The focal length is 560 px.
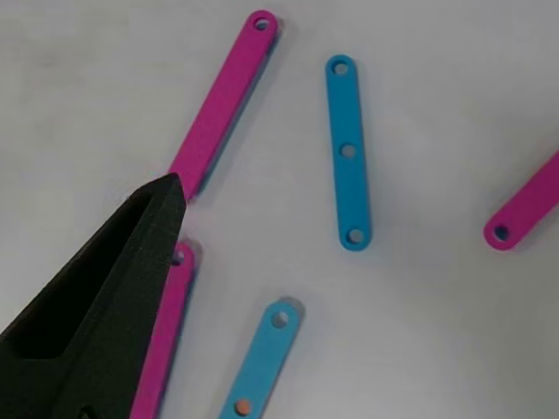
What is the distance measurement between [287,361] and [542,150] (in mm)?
189

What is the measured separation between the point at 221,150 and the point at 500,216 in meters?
0.168

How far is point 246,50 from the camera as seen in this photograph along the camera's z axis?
34.2 cm

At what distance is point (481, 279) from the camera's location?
11.77 inches

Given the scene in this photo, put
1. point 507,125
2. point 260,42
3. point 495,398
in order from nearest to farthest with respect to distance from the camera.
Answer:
1. point 495,398
2. point 507,125
3. point 260,42

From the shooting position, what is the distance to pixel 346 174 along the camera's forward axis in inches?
12.51

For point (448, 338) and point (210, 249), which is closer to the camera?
point (448, 338)

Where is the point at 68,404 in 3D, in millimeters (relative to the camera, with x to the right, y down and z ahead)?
(-28, 27, 80)

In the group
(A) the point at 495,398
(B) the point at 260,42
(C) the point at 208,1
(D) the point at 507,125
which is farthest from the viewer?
(C) the point at 208,1

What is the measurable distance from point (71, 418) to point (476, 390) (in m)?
0.256

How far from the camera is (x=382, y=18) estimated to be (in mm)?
344

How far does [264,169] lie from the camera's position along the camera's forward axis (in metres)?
0.338

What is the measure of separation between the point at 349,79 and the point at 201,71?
0.096 m

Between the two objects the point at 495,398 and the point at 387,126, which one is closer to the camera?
the point at 495,398

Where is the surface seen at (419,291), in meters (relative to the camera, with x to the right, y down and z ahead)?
(0.078, 0.046, 0.305)

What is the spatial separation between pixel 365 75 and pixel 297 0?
70mm

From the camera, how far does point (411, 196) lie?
31.6 centimetres

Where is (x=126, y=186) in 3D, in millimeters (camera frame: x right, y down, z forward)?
(-91, -14, 353)

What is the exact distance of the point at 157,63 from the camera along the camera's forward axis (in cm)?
36.7

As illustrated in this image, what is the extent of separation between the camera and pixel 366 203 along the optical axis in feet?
1.023

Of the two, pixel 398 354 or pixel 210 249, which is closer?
pixel 398 354

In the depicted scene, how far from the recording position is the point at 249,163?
1.117 ft

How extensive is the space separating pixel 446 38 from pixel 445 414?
22.0cm
